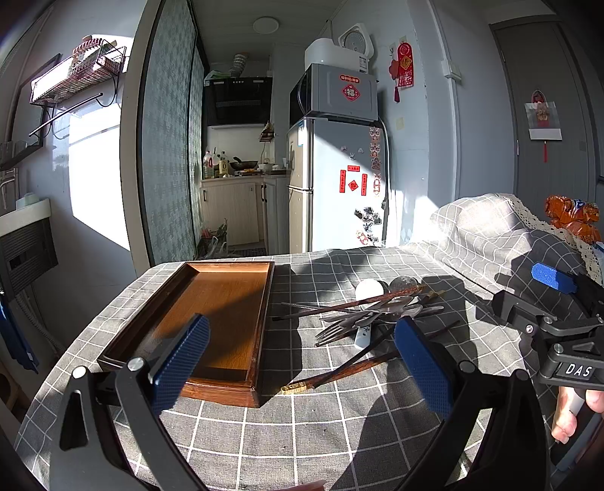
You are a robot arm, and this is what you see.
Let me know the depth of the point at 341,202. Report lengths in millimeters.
I'd estimate 978mm.
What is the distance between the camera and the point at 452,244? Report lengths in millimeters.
Approximately 467mm.
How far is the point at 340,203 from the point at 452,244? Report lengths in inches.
It comes to 23in.
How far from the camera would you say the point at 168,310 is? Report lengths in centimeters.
The camera is 28cm from the point at 168,310.
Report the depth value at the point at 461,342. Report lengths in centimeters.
The camera is 22cm from the point at 461,342.
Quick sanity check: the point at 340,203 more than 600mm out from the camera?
yes
